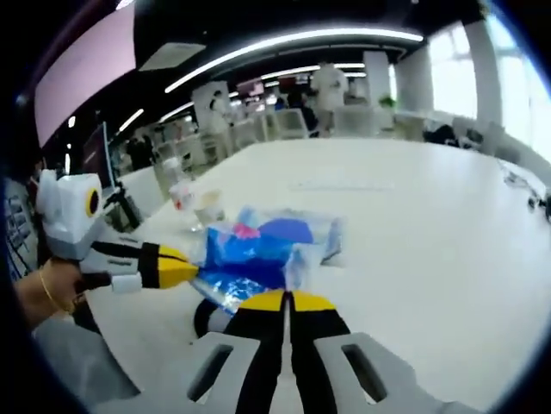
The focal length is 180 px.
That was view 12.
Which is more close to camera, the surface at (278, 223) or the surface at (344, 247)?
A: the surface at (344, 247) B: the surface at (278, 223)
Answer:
A
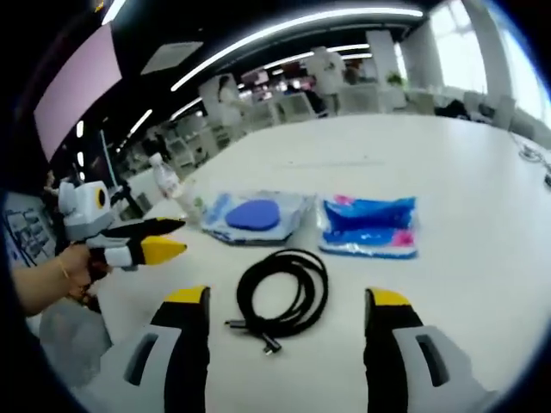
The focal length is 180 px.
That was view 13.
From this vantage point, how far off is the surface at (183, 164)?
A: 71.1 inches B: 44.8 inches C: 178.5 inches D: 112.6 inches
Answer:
D
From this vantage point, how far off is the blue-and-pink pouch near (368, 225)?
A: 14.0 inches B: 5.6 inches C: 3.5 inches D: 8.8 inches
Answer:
D
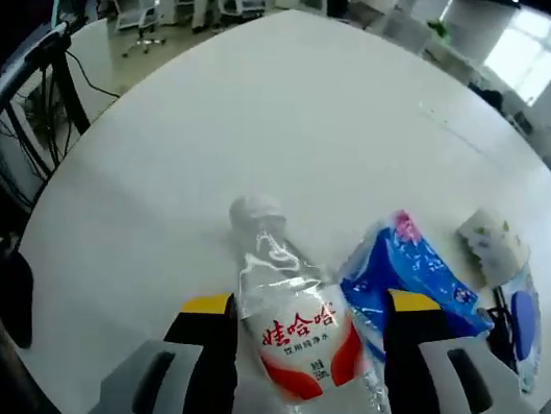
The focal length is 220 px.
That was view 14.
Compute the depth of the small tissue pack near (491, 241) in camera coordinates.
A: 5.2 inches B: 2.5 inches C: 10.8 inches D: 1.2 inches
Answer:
A
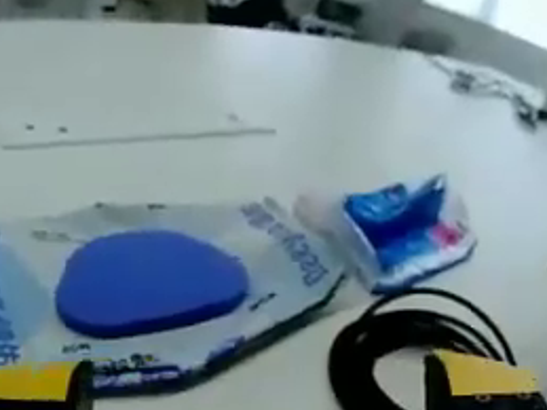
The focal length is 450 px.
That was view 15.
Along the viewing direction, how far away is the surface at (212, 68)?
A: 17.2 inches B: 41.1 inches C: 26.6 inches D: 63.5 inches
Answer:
C
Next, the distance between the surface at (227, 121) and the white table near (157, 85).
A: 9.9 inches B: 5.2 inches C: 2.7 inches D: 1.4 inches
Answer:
B
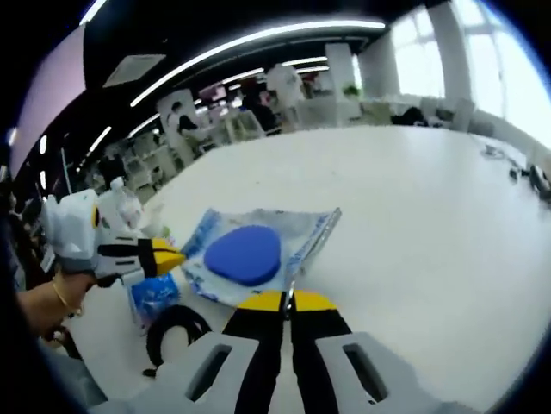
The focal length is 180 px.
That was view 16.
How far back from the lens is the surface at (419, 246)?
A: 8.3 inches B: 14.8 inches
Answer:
A
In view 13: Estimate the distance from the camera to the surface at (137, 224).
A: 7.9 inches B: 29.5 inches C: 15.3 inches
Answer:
A
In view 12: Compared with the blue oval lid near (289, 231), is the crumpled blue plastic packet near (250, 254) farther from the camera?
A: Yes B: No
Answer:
B
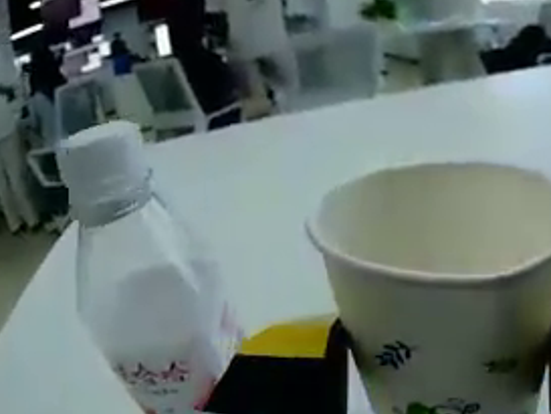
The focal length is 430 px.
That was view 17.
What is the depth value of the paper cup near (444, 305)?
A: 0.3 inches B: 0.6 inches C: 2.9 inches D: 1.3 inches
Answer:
C
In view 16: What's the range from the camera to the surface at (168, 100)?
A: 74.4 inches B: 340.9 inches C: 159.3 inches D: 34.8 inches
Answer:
C
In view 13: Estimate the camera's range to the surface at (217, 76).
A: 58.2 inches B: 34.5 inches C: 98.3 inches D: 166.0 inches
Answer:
D
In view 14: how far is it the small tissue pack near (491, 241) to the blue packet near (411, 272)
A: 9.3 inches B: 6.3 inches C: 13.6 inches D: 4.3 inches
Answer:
D
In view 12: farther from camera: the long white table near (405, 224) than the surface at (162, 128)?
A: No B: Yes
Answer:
A
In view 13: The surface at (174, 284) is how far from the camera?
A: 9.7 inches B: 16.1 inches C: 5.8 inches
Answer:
A
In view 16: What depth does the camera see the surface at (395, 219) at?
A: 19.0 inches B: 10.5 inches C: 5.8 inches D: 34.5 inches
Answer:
B
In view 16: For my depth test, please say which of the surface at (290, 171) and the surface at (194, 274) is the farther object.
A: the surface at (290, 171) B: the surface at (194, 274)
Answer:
A
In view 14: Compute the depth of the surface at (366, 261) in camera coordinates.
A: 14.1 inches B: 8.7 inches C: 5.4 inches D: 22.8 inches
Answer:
C
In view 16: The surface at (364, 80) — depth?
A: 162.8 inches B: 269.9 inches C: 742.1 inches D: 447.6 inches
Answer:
A
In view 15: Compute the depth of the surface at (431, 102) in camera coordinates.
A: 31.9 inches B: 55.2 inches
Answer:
A
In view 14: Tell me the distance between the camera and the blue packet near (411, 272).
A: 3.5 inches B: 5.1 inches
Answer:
B
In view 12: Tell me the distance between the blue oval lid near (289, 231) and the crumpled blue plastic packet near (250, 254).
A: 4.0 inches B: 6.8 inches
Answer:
B
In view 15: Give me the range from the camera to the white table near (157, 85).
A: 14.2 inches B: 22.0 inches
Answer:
B
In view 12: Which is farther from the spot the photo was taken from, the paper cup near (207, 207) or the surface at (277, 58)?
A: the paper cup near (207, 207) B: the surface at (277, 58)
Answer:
B
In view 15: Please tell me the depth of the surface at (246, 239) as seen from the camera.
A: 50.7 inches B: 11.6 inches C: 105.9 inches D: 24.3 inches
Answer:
B
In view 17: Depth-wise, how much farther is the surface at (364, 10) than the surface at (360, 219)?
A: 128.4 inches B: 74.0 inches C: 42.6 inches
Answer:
A
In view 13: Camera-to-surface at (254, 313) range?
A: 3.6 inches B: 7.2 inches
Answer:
B
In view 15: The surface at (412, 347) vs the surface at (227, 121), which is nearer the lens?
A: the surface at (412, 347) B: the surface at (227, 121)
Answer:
A
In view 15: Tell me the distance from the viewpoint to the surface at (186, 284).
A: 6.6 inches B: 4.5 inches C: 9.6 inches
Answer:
C
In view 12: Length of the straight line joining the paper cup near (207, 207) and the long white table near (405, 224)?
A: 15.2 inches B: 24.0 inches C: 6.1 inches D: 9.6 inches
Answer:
A
